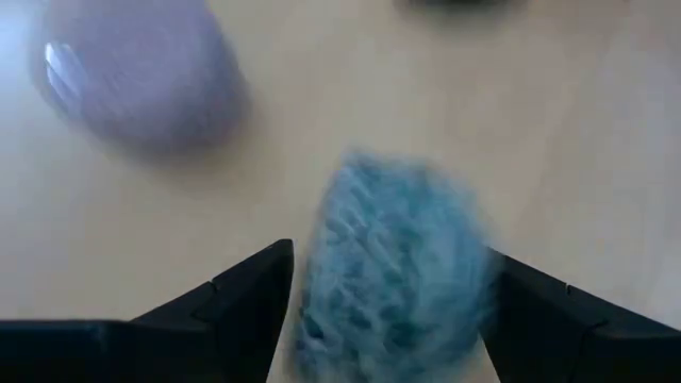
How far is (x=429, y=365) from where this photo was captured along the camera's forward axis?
0.275 ft

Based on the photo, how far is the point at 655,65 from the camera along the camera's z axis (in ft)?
0.454

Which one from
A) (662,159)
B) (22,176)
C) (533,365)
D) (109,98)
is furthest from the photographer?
(22,176)

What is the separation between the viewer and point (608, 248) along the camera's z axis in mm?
120

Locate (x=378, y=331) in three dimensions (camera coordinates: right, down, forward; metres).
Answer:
(0.008, 0.033, 0.084)

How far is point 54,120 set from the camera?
15.6 centimetres

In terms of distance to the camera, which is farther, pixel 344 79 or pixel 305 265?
pixel 344 79

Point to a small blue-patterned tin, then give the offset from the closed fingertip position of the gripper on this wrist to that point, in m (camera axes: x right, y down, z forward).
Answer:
[394, 261], offset (0.002, -0.003, -0.024)

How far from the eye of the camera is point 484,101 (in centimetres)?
14.0

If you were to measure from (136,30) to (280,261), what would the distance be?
0.301ft

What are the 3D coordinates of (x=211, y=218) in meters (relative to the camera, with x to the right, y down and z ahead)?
(-0.052, 0.009, 0.136)

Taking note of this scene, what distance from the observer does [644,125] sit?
0.433 ft

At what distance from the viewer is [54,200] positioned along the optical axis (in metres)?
0.144

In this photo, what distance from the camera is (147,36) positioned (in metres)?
0.112

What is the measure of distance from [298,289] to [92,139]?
115mm

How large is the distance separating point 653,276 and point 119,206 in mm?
201

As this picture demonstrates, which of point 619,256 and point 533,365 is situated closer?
point 533,365

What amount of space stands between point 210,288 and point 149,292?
3.01 inches
